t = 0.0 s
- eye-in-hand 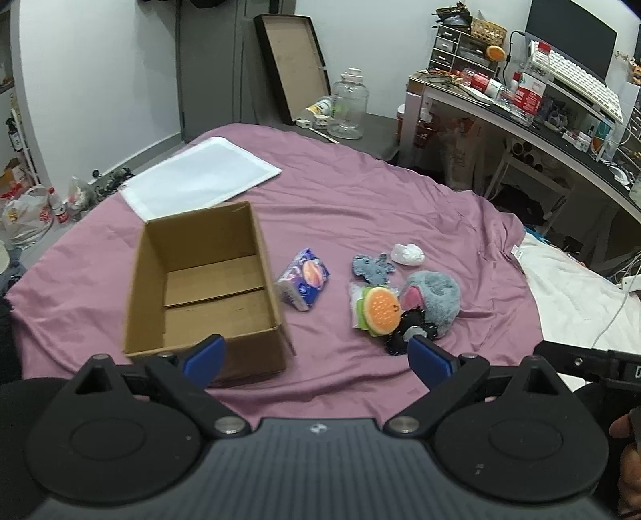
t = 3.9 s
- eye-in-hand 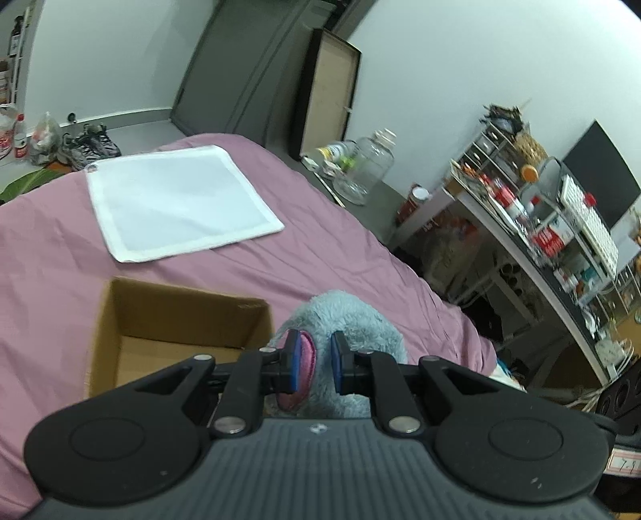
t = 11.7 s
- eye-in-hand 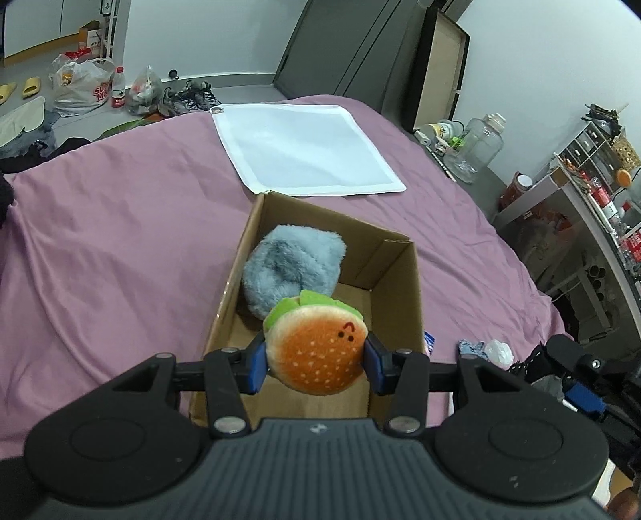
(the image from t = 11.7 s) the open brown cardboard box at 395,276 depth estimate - 0.293 meters.
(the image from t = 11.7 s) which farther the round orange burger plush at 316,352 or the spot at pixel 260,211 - The spot at pixel 260,211.
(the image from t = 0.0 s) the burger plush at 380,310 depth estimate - 0.345 meters.
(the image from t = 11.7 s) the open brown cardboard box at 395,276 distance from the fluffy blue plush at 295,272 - 0.110 meters.
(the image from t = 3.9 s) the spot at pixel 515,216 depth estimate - 0.690 meters.
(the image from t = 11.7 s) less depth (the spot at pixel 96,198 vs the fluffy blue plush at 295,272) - The fluffy blue plush at 295,272.
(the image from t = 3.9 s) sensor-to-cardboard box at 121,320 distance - 0.247 meters.
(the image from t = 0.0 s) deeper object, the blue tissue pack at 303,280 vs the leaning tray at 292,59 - The leaning tray.
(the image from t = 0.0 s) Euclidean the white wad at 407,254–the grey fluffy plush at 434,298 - 0.112 meters.
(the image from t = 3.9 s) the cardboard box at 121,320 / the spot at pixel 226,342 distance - 0.117 meters.
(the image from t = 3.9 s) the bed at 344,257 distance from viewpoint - 0.565 meters.
